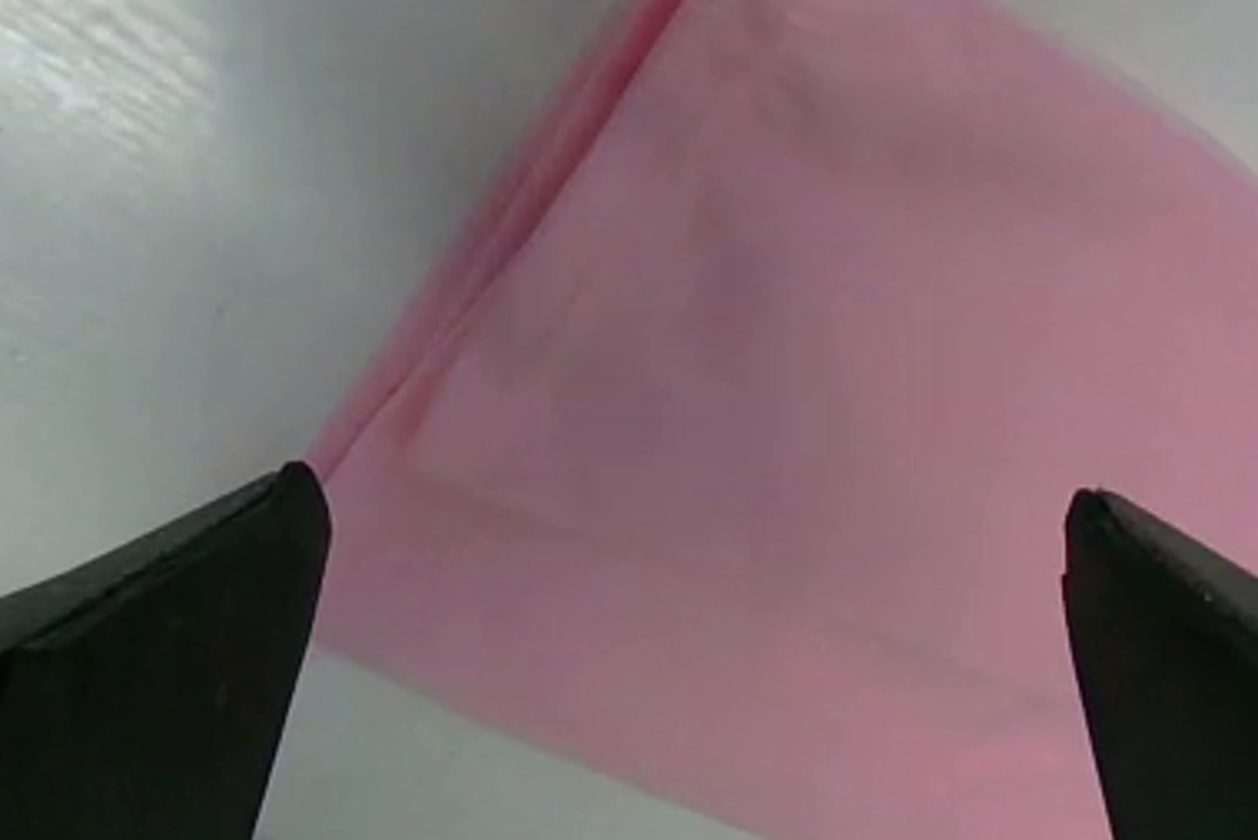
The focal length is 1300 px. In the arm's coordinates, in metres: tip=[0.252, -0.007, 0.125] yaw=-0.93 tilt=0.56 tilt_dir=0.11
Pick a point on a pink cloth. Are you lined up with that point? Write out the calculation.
Pink cloth: pixel (838, 280)
Where the gripper would land: (534, 216)
Gap right in the picture ≈ 0.064 m
Gap up in the picture ≈ -0.019 m
Picture right, in the arm's axes = (cos(yaw), sin(yaw)) = (cos(-0.93), sin(-0.93)) = (0.598, -0.802)
Picture up, in the arm's axes = (-sin(yaw), cos(yaw)) = (0.802, 0.598)
Move = gap right · picture right + gap up · picture up = 0.064 · (0.598, -0.802) + (-0.019) · (0.802, 0.598) = (0.023, -0.063) m
Goal = tip + move = (0.252, -0.007) + (0.023, -0.063) = (0.275, -0.070) m
Length of the move = √(0.023² + (-0.063)²) = 0.067 m
Lined up (within 0.02 m)? 0.067 ≥ 0.02, so no
